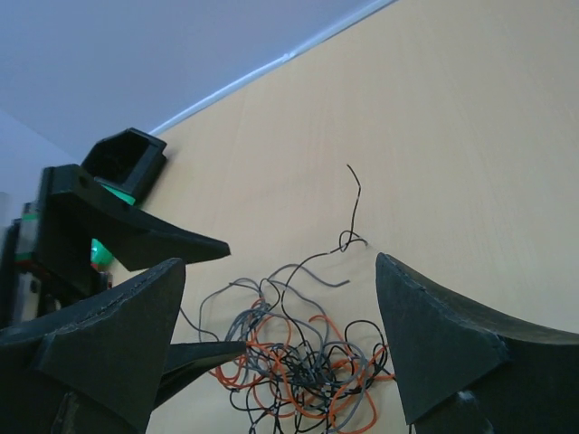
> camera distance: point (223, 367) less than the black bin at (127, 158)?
Yes
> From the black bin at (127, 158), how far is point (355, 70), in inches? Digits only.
19.1
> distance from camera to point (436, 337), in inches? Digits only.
3.5
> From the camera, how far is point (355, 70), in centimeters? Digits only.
47.2
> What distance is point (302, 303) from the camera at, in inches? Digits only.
12.6
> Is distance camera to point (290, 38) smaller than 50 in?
Yes
